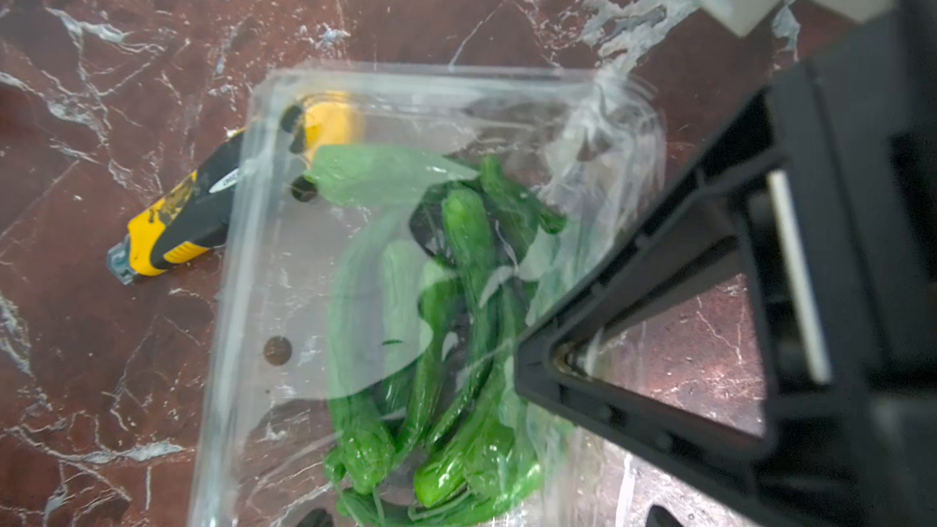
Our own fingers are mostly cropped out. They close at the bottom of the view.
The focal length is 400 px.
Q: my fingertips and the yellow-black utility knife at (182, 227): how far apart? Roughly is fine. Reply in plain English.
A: From the fingertips, the distance to the yellow-black utility knife at (182, 227) comes to 19 centimeters.
